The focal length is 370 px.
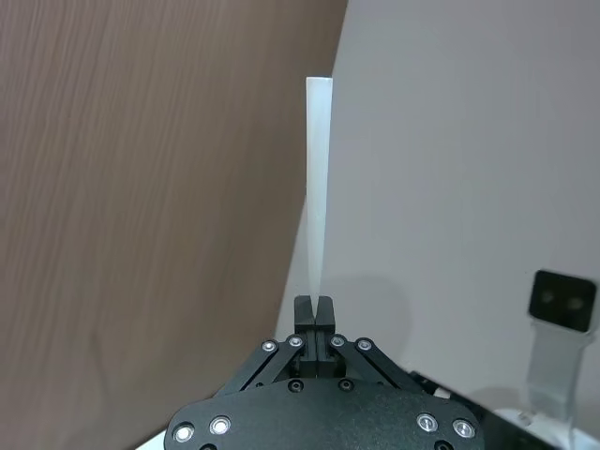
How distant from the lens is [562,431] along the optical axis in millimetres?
281

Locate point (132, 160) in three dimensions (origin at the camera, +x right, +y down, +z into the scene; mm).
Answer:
(-172, -68, 379)

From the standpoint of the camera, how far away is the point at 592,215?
629 mm

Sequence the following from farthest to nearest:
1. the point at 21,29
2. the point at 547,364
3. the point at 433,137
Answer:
the point at 433,137, the point at 547,364, the point at 21,29

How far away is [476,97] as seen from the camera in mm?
710

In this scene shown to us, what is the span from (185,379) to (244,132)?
0.386 metres

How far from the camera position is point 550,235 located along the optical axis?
0.655m

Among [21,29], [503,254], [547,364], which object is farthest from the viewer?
[503,254]

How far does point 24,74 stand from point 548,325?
0.440 m

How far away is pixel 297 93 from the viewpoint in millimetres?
698

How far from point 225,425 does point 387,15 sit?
872 mm

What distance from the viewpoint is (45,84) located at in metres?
0.286

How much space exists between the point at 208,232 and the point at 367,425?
0.446 meters

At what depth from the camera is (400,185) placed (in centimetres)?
76.7

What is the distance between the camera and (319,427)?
0.114 meters

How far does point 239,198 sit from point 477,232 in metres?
0.458

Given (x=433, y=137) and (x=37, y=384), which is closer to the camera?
(x=37, y=384)

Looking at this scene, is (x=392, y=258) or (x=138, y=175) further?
(x=392, y=258)

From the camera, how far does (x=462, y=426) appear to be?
112 millimetres

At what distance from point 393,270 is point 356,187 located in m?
0.194

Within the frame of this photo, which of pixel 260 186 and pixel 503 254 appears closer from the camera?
pixel 260 186

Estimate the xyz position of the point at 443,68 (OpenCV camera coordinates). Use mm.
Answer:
(291, -318, 737)

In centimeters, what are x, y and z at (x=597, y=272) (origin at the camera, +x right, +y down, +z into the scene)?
(50.9, 7.8, 62.3)
